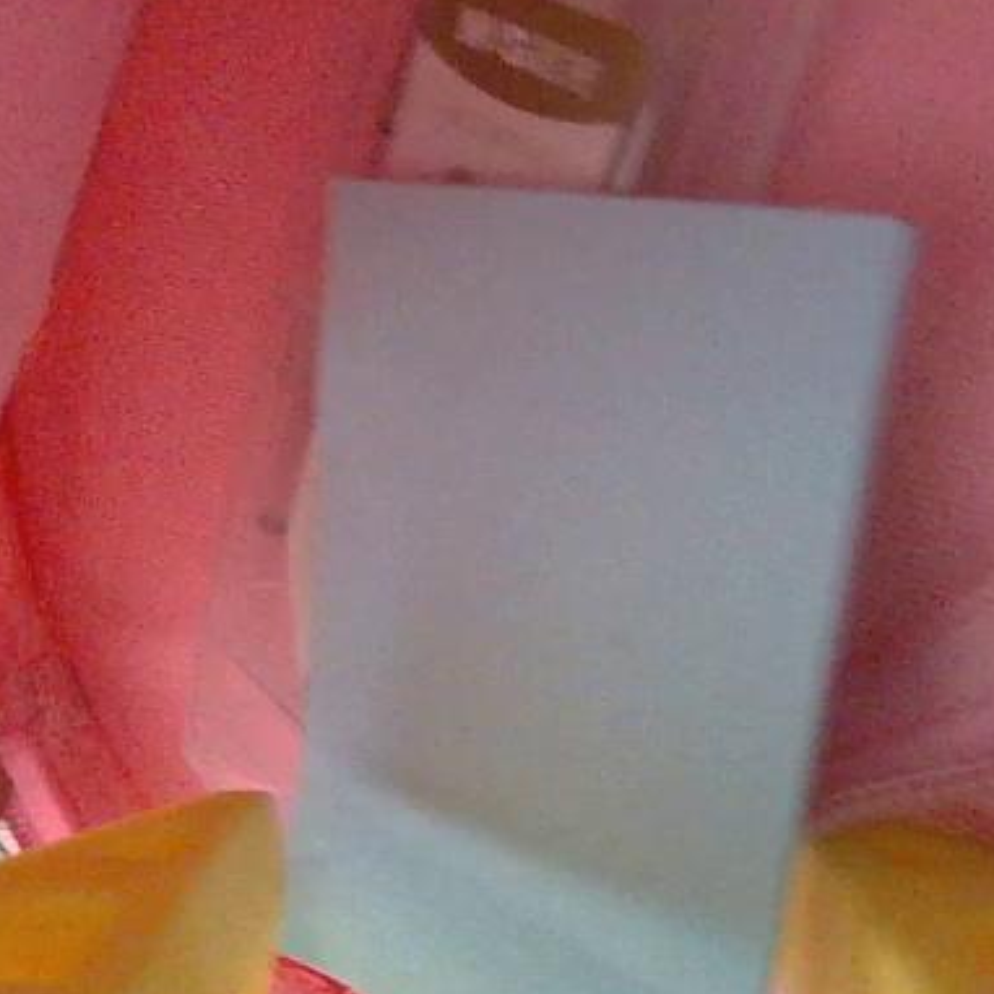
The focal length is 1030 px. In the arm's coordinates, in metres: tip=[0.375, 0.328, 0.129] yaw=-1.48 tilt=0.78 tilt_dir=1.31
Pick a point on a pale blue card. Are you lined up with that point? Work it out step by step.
Pale blue card: pixel (597, 607)
Going straight down, the gripper lands at: (527, 841)
Offset right in the picture ≈ 0.008 m
Offset up in the picture ≈ 0.024 m
Picture right, in the arm's axes = (cos(yaw), sin(yaw)) = (cos(-1.48), sin(-1.48)) = (0.091, -0.996)
Picture up, in the arm's axes = (-sin(yaw), cos(yaw)) = (0.996, 0.091)
Move = offset right · picture right + offset up · picture up = 0.008 · (0.091, -0.996) + 0.024 · (0.996, 0.091) = (0.025, -0.006) m
Target = tip + move = (0.375, 0.328) + (0.025, -0.006) = (0.400, 0.322) m
Distance to move = √(0.025² + (-0.006)²) = 0.026 m
Lined up (within 0.02 m)? 0.026 ≥ 0.02, so no
